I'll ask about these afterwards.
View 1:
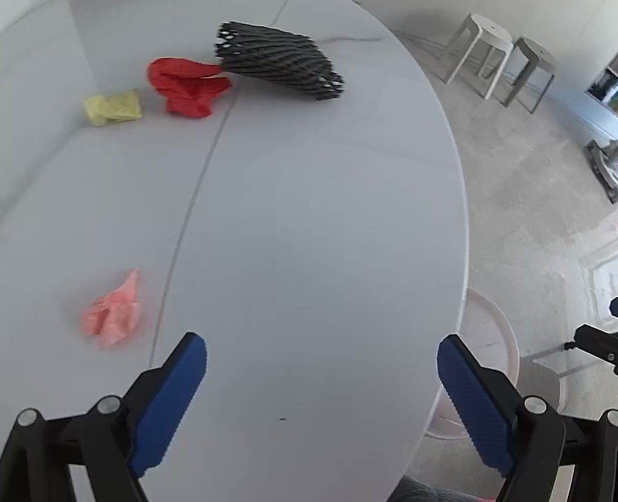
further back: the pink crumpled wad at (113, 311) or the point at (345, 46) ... point at (345, 46)
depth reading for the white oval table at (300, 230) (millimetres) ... 253
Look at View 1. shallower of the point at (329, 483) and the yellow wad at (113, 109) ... point at (329, 483)
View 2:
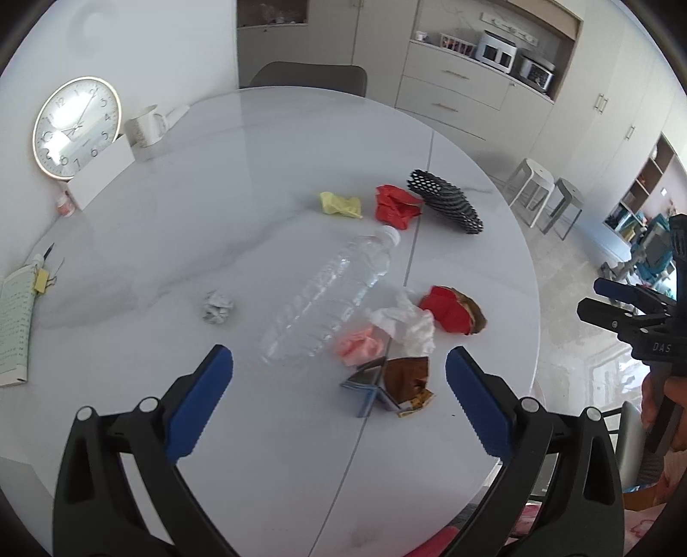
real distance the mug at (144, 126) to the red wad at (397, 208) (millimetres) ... 662
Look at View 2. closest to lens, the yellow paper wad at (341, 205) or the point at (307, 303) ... point at (307, 303)
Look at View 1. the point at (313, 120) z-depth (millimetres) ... 303
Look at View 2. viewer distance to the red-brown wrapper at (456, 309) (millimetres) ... 283
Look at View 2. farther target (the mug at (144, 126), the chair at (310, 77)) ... chair
